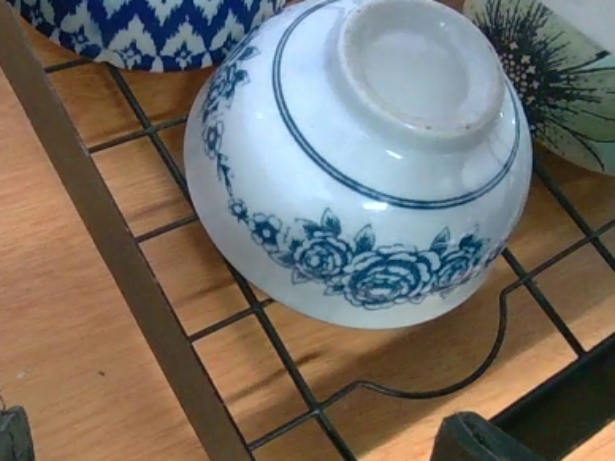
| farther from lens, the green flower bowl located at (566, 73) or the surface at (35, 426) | the green flower bowl located at (566, 73) |
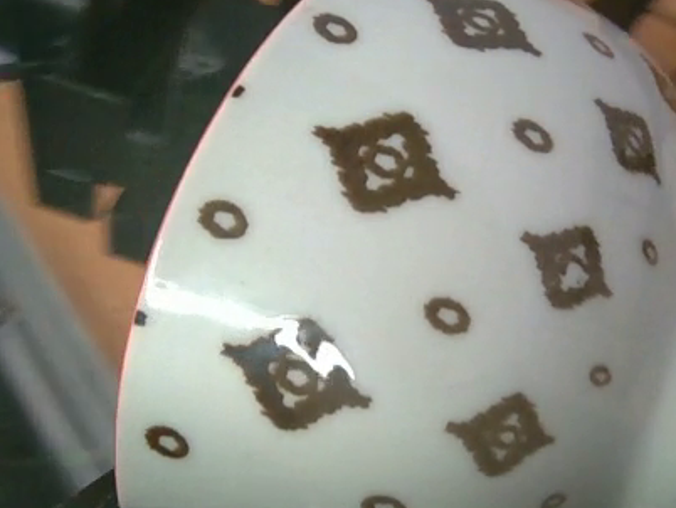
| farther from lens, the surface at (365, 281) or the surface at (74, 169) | the surface at (74, 169) |
